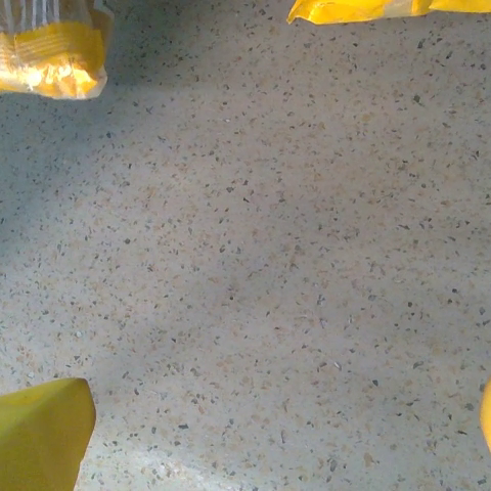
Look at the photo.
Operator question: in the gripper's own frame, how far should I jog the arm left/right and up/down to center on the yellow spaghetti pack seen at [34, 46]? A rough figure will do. Left by 0.10 m and up by 0.07 m.
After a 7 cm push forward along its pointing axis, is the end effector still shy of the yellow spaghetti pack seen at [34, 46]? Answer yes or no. Yes.
